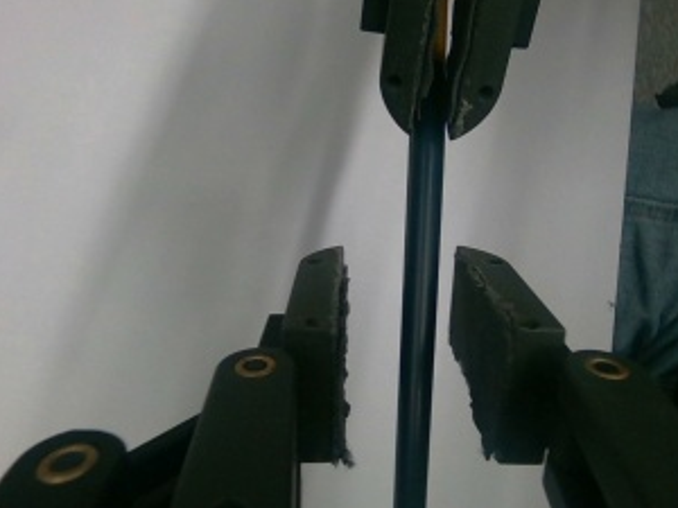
From the viewpoint of this photo, the spot at (x=432, y=260) is 8.7 centimetres away.
The image puts the spot at (x=114, y=409) at a depth of 18.8 centimetres.
From the viewpoint of this photo, the spot at (x=138, y=179) is 21.3 centimetres away.
The spot at (x=398, y=224) is at a depth of 20.5 centimetres.
In this image, the depth of the spot at (x=351, y=371) is roughly 19.0 centimetres.
From where the picture was taken, the spot at (x=19, y=208) is about 21.1 centimetres away.
The camera is separated from the spot at (x=331, y=23) by 23.2 centimetres.
